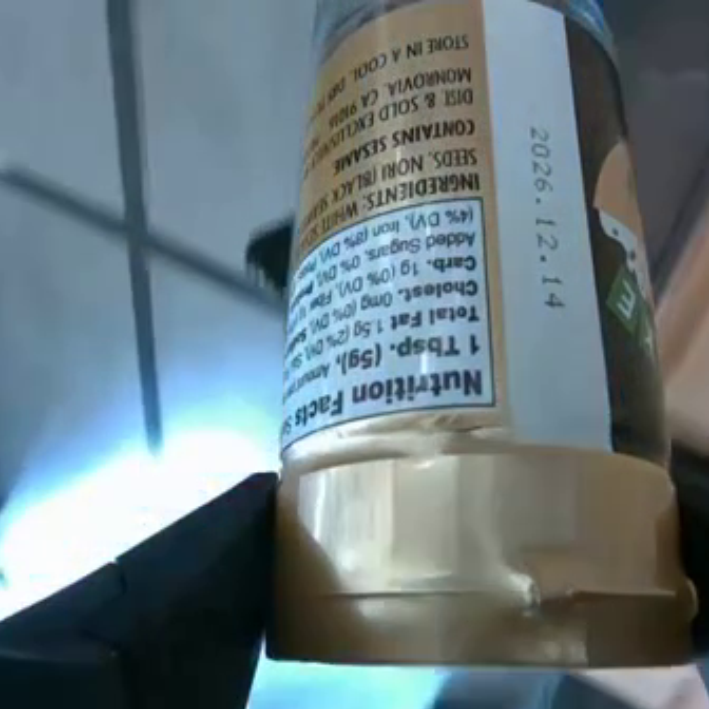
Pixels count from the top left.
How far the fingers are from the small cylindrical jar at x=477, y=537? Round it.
My estimate: 0.03m.
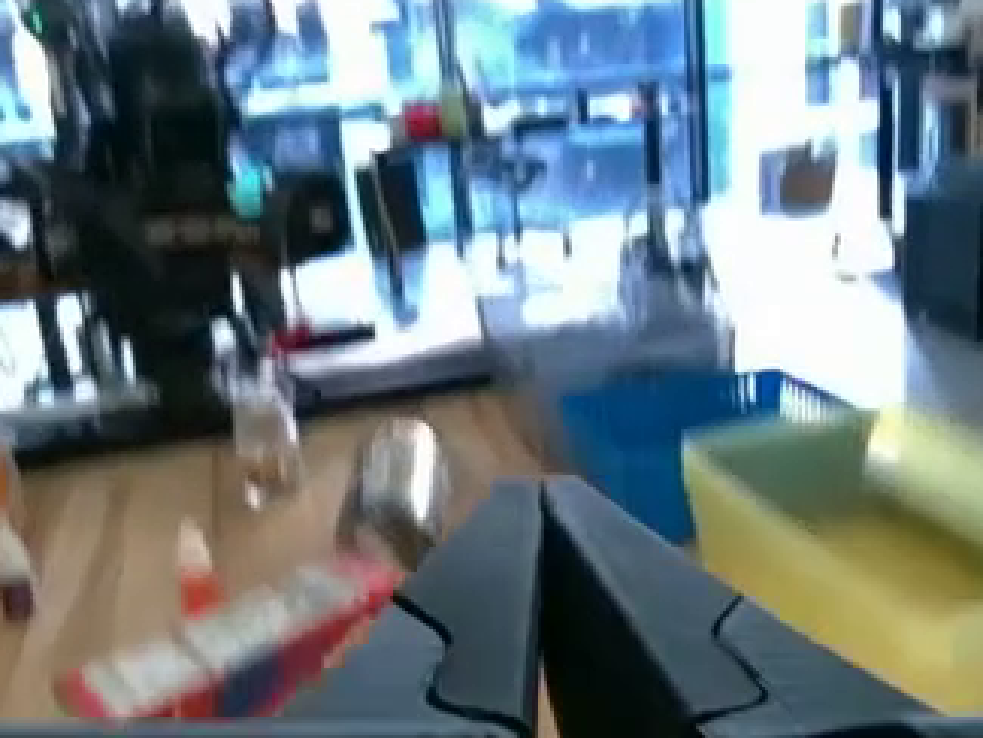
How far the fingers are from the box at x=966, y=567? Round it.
My estimate: 0.43m.
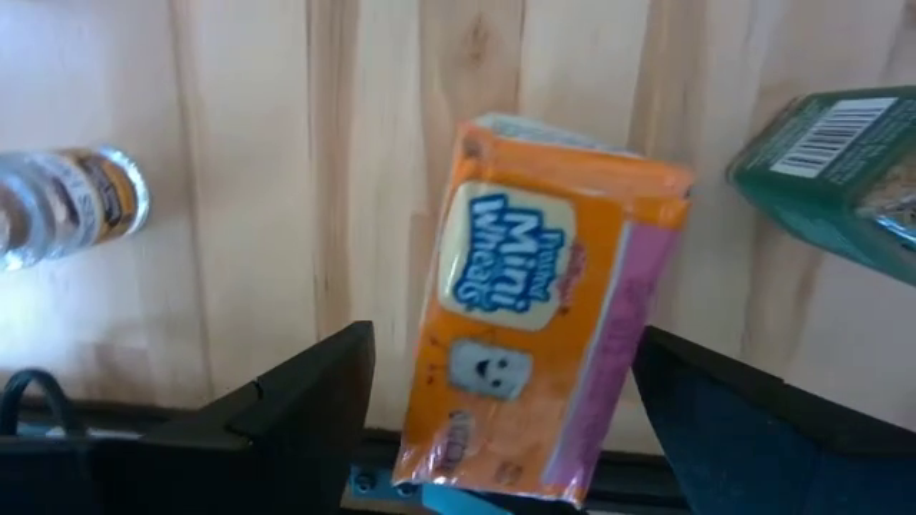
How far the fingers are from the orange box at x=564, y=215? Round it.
My estimate: 0.04m.
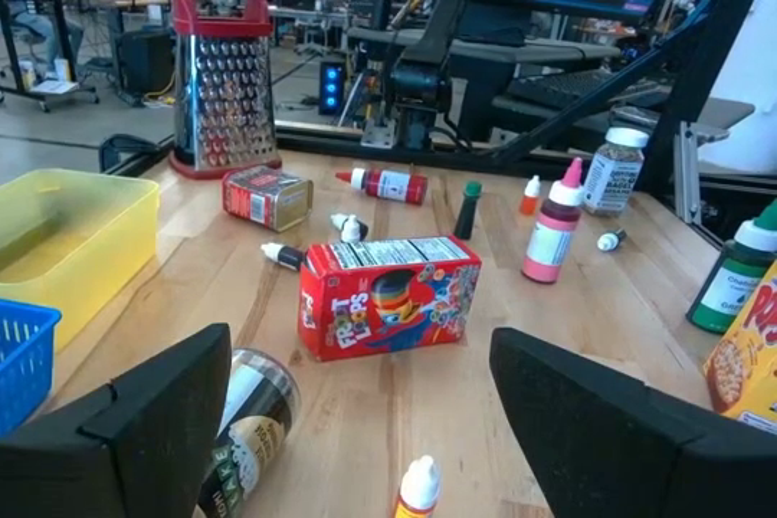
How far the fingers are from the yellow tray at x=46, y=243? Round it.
My estimate: 0.37m.
